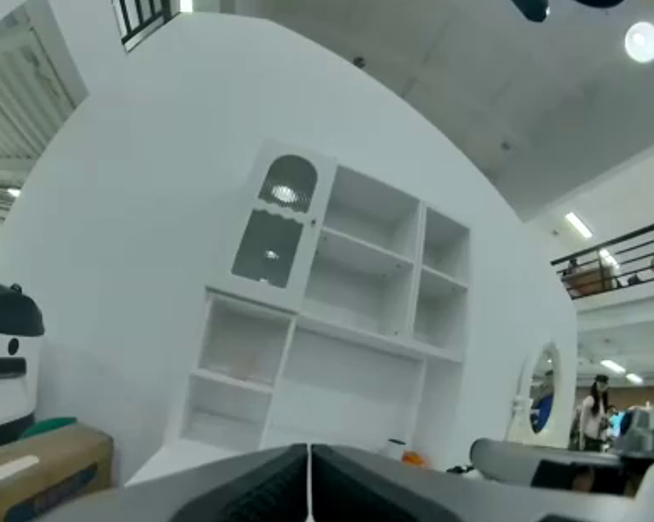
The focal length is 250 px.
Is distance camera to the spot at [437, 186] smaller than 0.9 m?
No
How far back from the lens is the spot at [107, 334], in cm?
77.7 cm
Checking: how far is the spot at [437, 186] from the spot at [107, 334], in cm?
192.5 cm
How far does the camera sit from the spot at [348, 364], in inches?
39.8 in
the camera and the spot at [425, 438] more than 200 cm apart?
No
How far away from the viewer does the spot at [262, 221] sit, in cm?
85.2 cm
